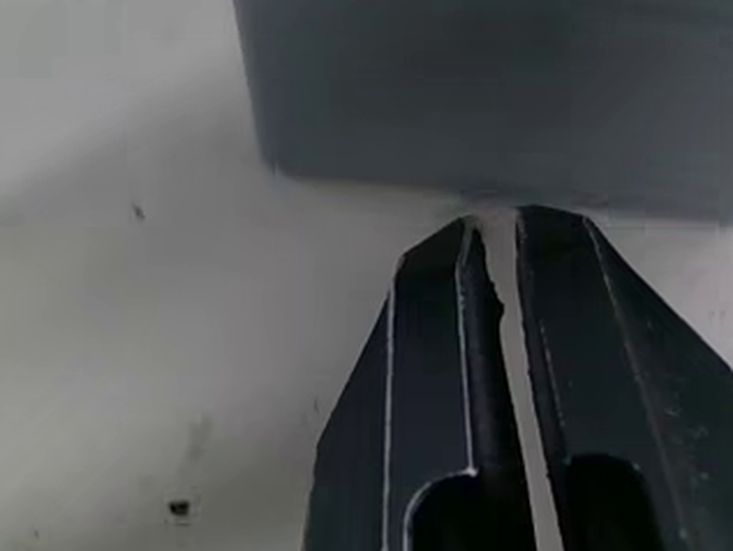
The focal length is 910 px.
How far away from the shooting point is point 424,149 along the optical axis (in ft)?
0.330

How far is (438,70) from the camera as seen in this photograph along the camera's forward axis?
9.0 cm

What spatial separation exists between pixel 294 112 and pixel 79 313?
3.5 centimetres

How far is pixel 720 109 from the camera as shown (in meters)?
0.091

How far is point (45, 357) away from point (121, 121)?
0.031 m

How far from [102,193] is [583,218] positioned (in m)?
0.059

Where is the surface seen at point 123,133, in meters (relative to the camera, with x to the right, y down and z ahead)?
(-0.031, -0.018, 0.116)

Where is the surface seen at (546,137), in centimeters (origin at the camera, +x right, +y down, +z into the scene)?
(2.0, -1.5, 9.6)

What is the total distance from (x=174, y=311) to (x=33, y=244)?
1.9cm

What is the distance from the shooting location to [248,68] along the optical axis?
0.097 m

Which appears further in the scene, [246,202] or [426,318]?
[246,202]

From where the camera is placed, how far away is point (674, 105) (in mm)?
91

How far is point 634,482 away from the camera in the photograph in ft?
0.205

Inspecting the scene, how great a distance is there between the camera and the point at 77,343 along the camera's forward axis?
10.8 centimetres

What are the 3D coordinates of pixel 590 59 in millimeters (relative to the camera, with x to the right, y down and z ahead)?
(22, -21, 86)

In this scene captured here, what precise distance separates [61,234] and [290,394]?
0.112 ft

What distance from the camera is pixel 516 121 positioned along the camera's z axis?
94mm

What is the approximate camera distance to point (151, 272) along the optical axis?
11.1 cm

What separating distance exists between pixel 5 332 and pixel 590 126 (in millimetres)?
71
